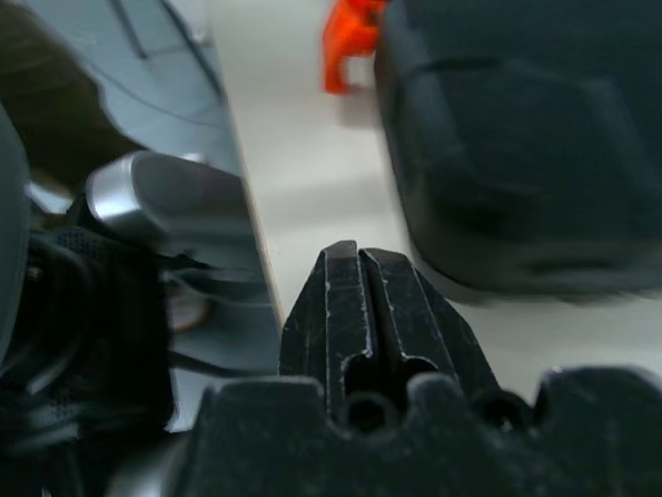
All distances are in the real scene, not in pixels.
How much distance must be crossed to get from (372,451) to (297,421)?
0.033 ft

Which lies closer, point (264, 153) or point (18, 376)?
point (264, 153)

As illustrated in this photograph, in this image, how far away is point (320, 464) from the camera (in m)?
0.052

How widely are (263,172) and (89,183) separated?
0.807 feet

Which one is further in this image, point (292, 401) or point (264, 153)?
point (264, 153)

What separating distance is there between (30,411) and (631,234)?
0.313m

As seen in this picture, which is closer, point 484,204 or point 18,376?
point 484,204

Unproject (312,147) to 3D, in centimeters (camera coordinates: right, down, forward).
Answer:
(-0.9, -4.8, 20.9)

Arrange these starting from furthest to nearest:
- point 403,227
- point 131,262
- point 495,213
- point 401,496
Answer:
point 131,262, point 403,227, point 495,213, point 401,496

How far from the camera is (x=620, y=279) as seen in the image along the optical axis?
0.447ft

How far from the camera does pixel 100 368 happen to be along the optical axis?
280 millimetres

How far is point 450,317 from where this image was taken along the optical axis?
0.246ft

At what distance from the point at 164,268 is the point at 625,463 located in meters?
0.403

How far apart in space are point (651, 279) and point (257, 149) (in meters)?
0.165

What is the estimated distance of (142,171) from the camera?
14.76 inches

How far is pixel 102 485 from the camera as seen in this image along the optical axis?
263 mm

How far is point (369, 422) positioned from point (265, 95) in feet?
0.647

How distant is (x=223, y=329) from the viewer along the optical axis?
0.759 metres

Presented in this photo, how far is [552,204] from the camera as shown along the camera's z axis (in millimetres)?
118

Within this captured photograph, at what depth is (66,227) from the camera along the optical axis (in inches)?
13.37

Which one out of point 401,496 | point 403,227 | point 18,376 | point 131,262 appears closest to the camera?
point 401,496

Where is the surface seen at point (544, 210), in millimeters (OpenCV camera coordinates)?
(58, -10, 119)

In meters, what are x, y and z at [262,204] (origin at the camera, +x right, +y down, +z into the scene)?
(-0.031, -0.020, 0.197)
